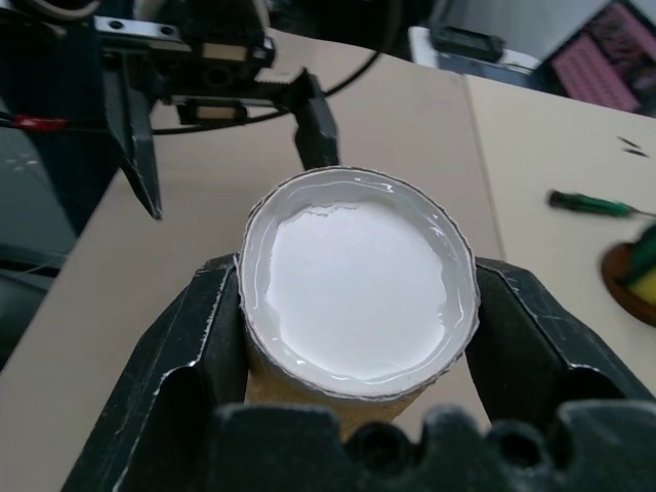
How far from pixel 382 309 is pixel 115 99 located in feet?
0.48

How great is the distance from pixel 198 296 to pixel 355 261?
36mm

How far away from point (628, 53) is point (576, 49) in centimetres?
12.0

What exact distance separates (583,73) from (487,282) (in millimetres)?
1076

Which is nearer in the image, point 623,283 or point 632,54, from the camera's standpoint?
point 623,283

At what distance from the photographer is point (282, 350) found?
78 mm

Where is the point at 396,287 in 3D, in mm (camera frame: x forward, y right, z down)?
(90, 16, 9)

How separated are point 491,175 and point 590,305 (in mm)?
182

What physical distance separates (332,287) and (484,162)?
469mm

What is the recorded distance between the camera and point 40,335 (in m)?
0.28

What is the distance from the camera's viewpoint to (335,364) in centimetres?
7.9

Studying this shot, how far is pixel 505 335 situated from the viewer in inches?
3.04

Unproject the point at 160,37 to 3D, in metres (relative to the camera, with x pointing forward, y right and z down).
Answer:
(0.179, -0.072, -0.093)

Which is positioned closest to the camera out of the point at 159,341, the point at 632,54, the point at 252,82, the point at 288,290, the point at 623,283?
the point at 159,341

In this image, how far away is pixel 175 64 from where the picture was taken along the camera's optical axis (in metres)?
0.19

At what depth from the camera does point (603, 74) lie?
2.882 ft

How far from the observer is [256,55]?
20.5cm

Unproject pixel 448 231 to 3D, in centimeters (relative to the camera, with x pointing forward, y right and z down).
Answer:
(9.5, 3.0, -0.3)

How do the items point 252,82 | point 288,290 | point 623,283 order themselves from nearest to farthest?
point 288,290, point 252,82, point 623,283

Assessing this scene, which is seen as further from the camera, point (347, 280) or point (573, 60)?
point (573, 60)

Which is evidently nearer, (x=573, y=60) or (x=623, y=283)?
(x=623, y=283)

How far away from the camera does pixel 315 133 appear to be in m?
0.20

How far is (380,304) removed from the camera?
8.8cm
